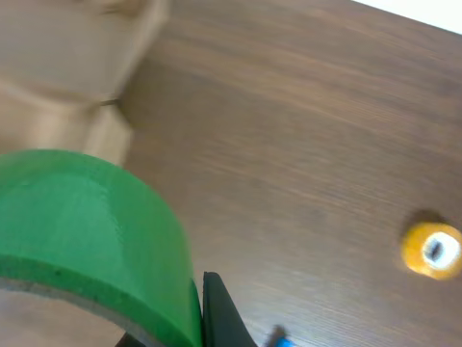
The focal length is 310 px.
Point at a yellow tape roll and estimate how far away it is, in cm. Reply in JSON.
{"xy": [434, 251], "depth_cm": 33.7}
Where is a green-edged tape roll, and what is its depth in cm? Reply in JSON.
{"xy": [40, 223], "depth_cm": 6.3}
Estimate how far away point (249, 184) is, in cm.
35.0
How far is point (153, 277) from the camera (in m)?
0.069
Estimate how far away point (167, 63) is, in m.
0.366
